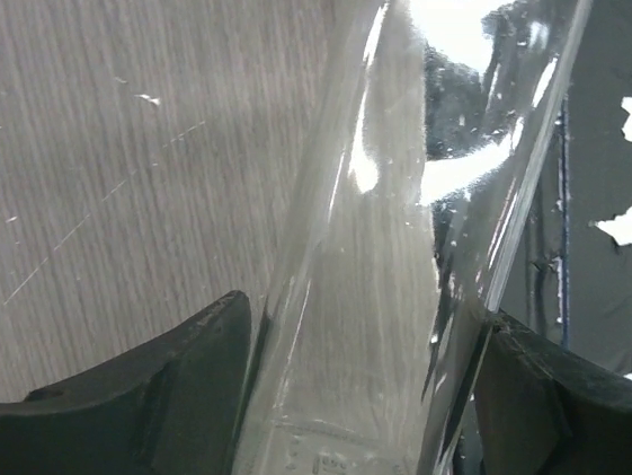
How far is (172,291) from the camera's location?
216 millimetres

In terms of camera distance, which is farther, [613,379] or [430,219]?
[430,219]

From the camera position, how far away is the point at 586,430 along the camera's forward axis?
2.39 inches

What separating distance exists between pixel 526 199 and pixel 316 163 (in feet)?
0.339

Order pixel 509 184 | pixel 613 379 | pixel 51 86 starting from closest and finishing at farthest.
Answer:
pixel 613 379
pixel 51 86
pixel 509 184

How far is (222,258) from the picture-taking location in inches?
8.50

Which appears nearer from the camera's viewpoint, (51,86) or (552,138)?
(51,86)

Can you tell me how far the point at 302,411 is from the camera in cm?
22.4

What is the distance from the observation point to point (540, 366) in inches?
3.32

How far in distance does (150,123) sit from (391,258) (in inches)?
4.56

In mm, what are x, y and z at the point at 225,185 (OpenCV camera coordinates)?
(-37, -22, 211)

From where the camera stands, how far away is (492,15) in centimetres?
20.2

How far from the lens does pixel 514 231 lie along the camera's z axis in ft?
0.749

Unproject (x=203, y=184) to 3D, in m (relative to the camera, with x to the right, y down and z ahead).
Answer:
(-0.046, -0.022, 0.210)

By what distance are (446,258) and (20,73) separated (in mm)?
187

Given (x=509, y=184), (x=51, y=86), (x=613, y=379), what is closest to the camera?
(x=613, y=379)

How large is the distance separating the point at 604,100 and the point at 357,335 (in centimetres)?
16.2

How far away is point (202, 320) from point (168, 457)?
0.129 feet

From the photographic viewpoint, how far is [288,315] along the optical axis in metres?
0.221

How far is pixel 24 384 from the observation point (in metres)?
0.215

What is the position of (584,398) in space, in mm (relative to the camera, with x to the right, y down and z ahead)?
(38, 23, 65)

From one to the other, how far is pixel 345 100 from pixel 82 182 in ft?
0.367

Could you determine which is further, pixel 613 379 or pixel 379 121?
pixel 379 121
